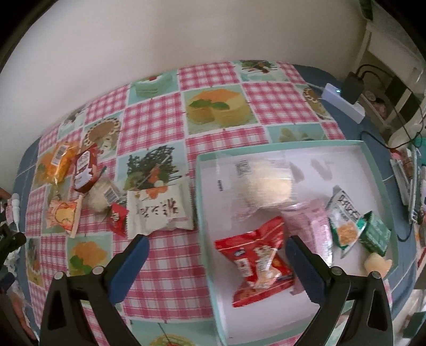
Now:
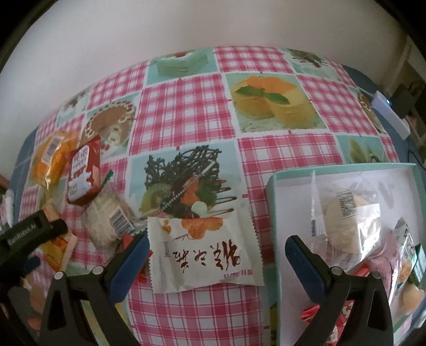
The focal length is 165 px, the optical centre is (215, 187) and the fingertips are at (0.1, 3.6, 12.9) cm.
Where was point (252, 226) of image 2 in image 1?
[189, 191]
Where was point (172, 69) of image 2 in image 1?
[145, 91]
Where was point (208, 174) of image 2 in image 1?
[165, 163]
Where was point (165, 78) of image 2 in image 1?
[141, 99]
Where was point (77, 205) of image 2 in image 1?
[80, 192]
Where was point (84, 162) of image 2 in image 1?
[86, 162]
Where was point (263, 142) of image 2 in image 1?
[203, 139]
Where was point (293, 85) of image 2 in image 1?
[236, 93]
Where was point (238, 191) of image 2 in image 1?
[183, 172]
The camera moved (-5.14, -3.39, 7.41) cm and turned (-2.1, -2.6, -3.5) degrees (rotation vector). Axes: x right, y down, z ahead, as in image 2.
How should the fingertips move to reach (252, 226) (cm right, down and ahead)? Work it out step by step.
Same point in image 1: (189, 191)
Lens distortion: small
Corrected for the turn = (189, 191) rotated by (2.1, 2.6, 3.5) degrees = (197, 184)
Disparity in x = 197 - 252 = -55 px
Pixels from centre = 197 - 215 = -18 px
Depth = (focal length · move right - pixels from centre · move ahead) / disparity = (165 · (-5.14) - (-18) · 7.41) / (-55) = (-848.1 - (-133.38)) / (-55) = -714.72 / (-55) = 13.0 cm
Right of the camera ≈ 3.0 cm
Down from the camera ≈ 3.2 cm
From the fingertips = (right, down, depth) - fingertips = (3.0, 3.2, 13.0) - (0.1, 3.6, 12.9) = (2.9, -0.4, 0.1) cm
Between the fingers? maybe
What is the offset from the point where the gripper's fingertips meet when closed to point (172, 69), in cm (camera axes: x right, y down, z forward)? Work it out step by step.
Same point in image 1: (145, 91)
Lens distortion: too large to triangulate
Depth ≈ 20.3 cm
Right of the camera ≈ -6.9 cm
Down from the camera ≈ -18.8 cm
From the fingertips = (right, down, depth) - fingertips = (-6.9, -18.8, 20.3) - (0.1, 3.6, 12.9) = (-7.0, -22.4, 7.4) cm
Between the fingers? no
